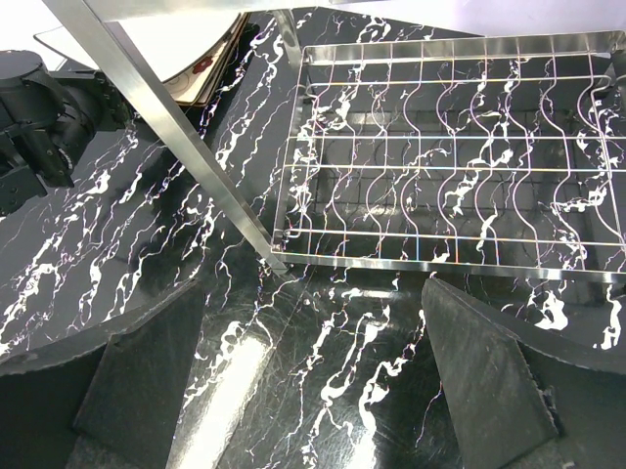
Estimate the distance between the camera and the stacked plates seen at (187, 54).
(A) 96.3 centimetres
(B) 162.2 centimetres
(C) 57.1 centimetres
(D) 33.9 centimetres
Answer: (C)
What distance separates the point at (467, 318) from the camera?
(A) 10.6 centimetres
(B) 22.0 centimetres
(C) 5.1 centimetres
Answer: (A)
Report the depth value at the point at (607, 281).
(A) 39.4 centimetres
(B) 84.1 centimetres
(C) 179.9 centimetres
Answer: (A)
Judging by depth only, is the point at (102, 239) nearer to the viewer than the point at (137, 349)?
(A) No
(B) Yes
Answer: (A)
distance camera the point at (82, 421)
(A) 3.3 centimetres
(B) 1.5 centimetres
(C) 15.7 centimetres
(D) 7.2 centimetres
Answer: (D)
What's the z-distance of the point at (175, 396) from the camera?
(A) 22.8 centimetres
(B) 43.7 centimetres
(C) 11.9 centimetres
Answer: (C)
